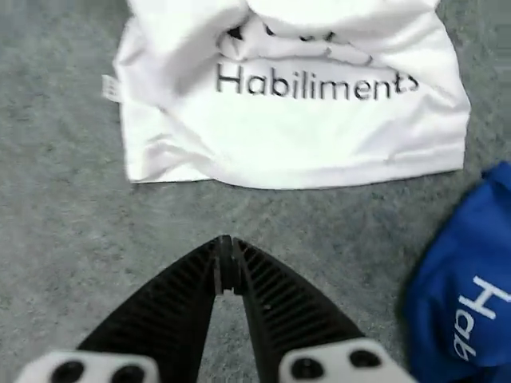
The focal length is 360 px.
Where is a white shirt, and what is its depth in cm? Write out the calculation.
Location: (295, 120)
Endpoints: (113, 94), (466, 94)
Span in pixels = 466 − 113 = 353 px
True span ≈ 22.6 cm
Depth = focal length × true span / span in pixels = 360 × 22.6 / 353 = 23.0 cm
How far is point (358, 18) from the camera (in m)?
0.213
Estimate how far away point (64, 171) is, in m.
0.230
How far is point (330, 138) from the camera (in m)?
0.236
